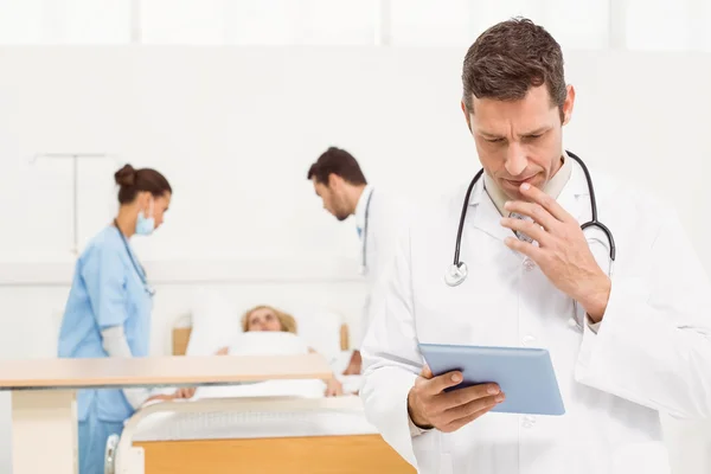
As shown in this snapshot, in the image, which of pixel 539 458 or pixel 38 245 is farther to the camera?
pixel 38 245

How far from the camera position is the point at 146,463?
8.77ft

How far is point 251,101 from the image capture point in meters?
3.87

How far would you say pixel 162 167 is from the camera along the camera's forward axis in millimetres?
3814

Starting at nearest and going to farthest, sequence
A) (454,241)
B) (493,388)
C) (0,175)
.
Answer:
1. (493,388)
2. (454,241)
3. (0,175)

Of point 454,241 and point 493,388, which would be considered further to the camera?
point 454,241

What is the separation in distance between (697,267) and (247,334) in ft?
8.71

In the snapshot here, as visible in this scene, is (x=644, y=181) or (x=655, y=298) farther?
(x=644, y=181)

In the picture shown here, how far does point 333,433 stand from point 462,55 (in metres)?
1.92

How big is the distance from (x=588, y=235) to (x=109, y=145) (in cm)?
285

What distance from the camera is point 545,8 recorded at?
13.3 feet

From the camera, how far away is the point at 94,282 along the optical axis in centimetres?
332

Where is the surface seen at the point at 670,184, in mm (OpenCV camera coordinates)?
(1364, -229, 4016)

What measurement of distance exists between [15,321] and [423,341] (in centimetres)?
282

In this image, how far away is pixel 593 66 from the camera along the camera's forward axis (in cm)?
401

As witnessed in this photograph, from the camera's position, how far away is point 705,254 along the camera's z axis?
402cm

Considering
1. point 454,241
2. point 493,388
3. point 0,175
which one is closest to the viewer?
point 493,388

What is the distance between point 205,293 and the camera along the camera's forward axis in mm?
3805

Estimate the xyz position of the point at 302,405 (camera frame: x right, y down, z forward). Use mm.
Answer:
(-152, 487, 2672)

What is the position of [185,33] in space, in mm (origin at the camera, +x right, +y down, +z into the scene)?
(-719, -859, 3914)

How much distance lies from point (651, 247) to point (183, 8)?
304 centimetres

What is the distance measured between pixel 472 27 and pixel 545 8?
13.0 inches

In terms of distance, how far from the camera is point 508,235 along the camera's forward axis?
4.46 feet
